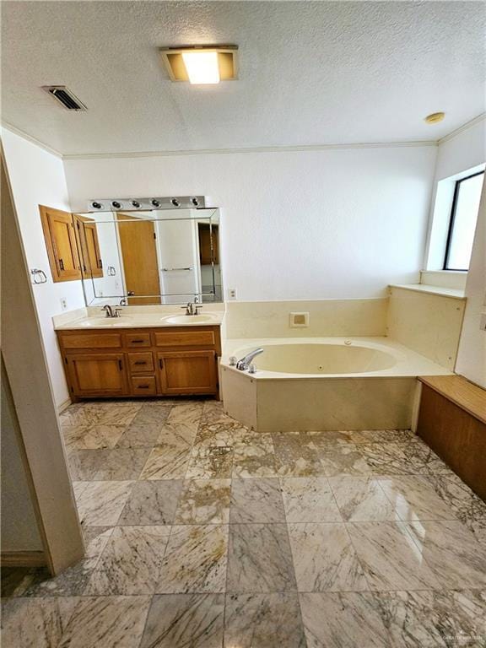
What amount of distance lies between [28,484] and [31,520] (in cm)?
19

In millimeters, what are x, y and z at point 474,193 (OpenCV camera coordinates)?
(2060, -1159, 2301)

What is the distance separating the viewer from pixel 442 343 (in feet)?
6.82

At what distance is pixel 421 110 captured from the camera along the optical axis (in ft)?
6.29

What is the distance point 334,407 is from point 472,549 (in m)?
0.99

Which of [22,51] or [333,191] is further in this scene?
[333,191]

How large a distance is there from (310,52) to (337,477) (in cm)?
238

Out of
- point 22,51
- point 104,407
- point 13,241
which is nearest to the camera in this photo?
point 13,241

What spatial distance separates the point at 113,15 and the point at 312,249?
2.15 metres

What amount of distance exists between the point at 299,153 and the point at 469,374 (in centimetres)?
239

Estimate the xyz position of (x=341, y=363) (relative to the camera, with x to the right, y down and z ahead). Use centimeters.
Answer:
(104, 41, 272)

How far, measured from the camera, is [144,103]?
1.72m

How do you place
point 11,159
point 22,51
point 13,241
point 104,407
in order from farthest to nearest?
point 104,407 → point 11,159 → point 22,51 → point 13,241

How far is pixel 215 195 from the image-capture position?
265cm

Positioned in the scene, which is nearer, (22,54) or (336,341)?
(22,54)

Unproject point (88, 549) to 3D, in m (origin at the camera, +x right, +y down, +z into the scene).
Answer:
(-0.73, 1.07, 1.23)

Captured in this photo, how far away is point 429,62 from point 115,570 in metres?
2.99

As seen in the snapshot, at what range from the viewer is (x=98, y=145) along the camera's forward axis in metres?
2.34

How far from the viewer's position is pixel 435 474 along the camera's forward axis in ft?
5.26

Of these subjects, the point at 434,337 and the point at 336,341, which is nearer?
the point at 434,337

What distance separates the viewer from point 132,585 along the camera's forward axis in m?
1.08

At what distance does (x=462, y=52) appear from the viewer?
4.47 ft

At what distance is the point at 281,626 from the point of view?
0.95 meters
